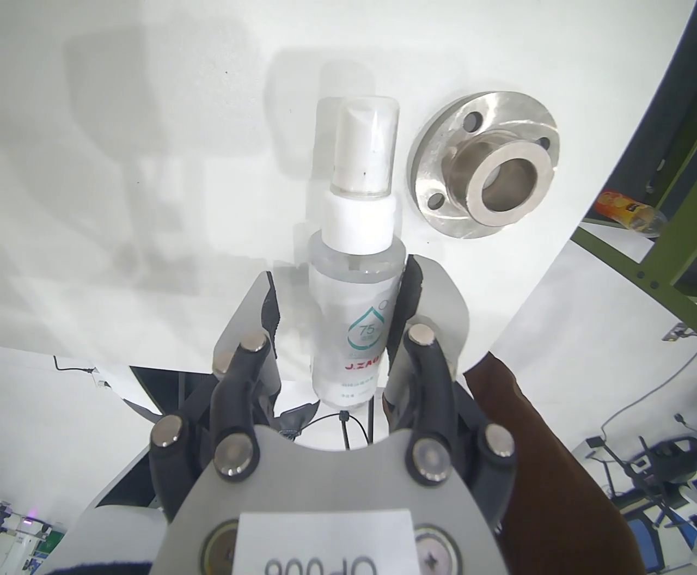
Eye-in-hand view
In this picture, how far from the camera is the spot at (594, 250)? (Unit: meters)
It's roughly 0.432 meters from the lens.
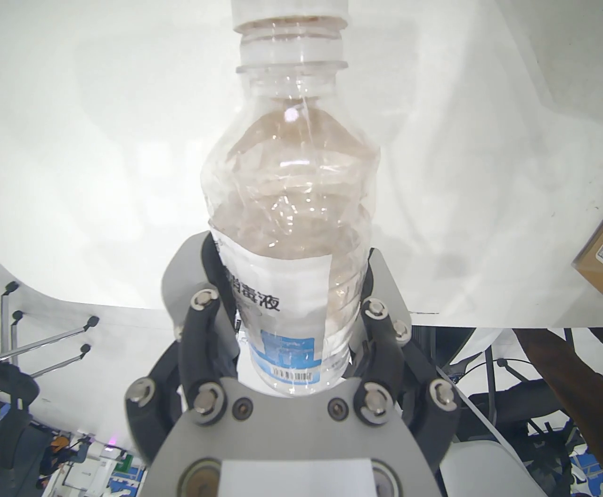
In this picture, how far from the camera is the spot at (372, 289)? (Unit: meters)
It's roughly 0.101 meters from the lens.
